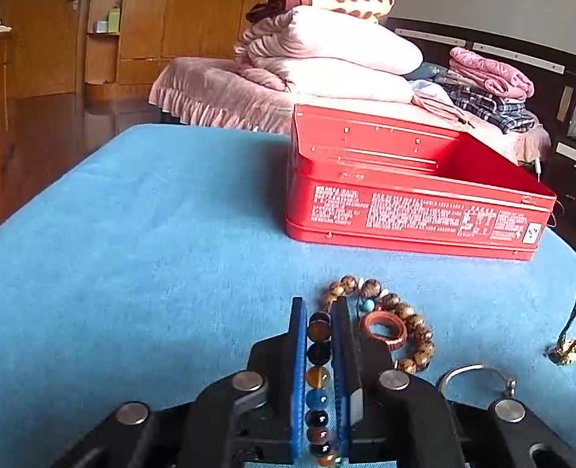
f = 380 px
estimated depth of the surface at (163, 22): 288 centimeters
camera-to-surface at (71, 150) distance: 189 centimeters
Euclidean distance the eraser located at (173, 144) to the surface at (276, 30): Not in frame
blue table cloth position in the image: (105, 254)
